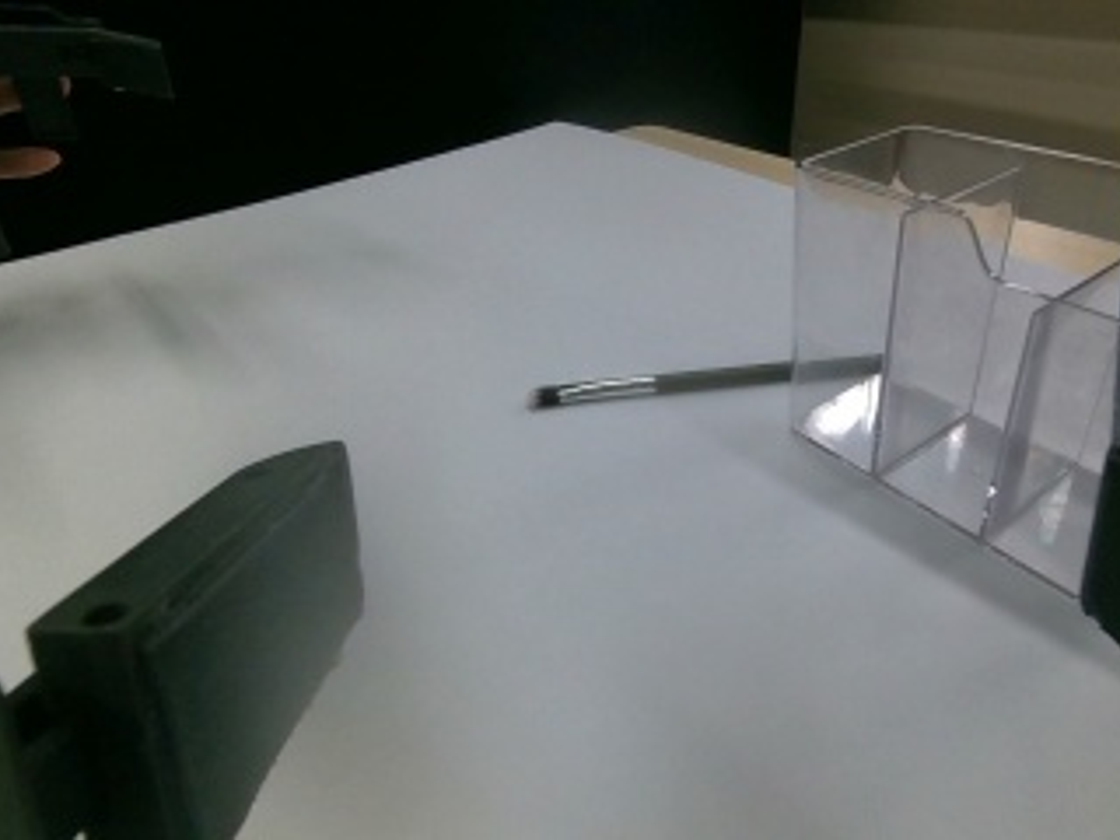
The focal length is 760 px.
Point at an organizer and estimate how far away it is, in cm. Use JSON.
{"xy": [978, 376], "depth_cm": 20.7}
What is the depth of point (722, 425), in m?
0.294
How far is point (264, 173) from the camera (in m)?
0.971
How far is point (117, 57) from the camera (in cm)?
35.1
